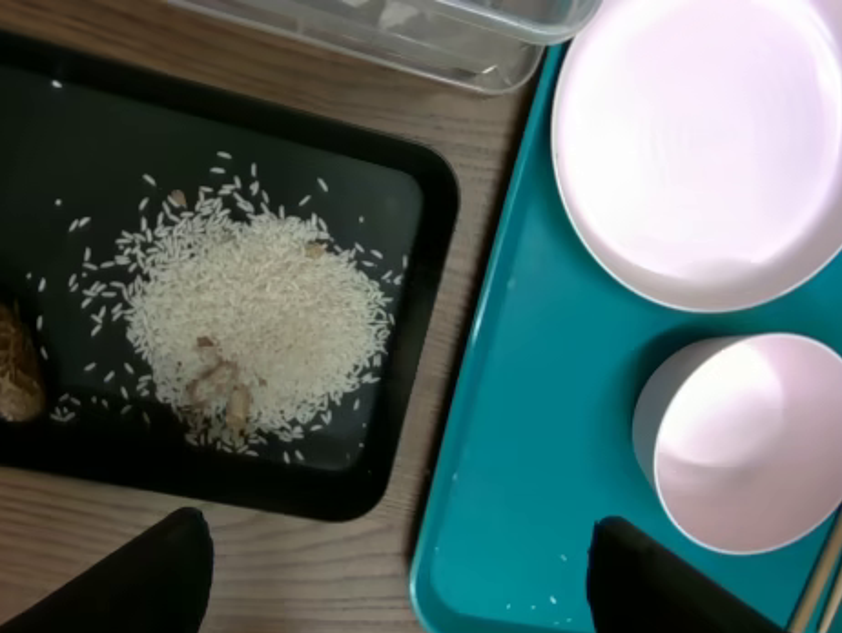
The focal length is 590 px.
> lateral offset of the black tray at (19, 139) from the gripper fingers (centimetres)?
About 18 cm to the left, I think.
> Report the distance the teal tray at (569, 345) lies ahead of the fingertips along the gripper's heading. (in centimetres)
Estimated 22 cm.
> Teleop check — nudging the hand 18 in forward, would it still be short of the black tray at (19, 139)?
nope
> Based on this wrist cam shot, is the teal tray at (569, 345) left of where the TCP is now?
nope
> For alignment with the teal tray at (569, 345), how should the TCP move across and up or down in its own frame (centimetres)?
It's 9 cm to the right and 8 cm down.
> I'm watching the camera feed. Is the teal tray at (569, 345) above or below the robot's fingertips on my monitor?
In the photo, the teal tray at (569, 345) is above the robot's fingertips.
